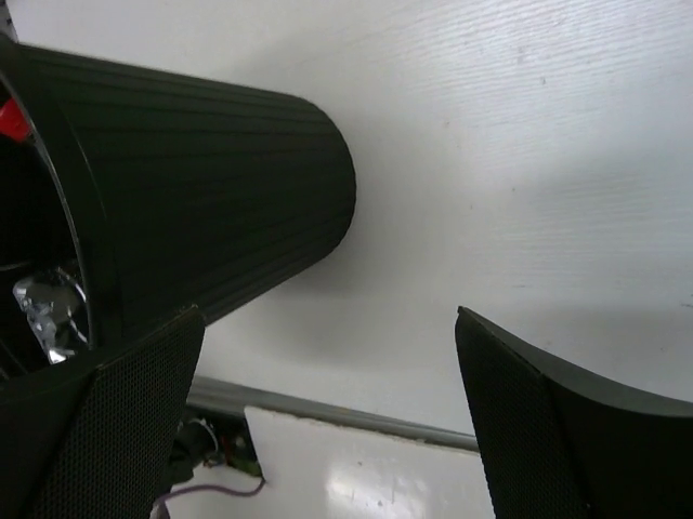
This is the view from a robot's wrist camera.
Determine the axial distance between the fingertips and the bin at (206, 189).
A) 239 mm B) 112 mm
B) 112 mm
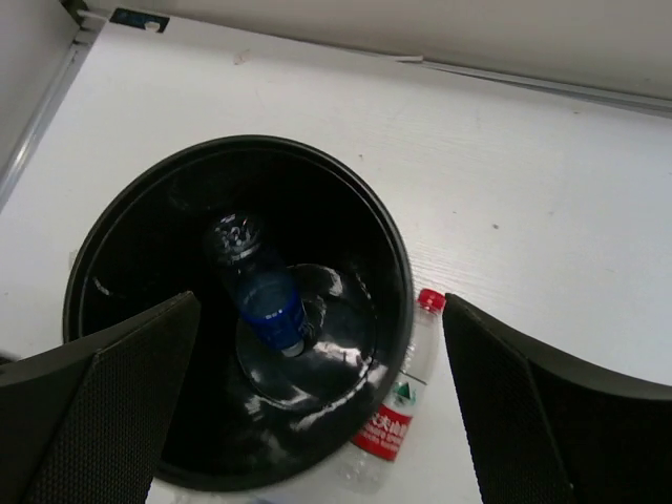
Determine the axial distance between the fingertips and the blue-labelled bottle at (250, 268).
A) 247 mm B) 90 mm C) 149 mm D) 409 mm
C) 149 mm
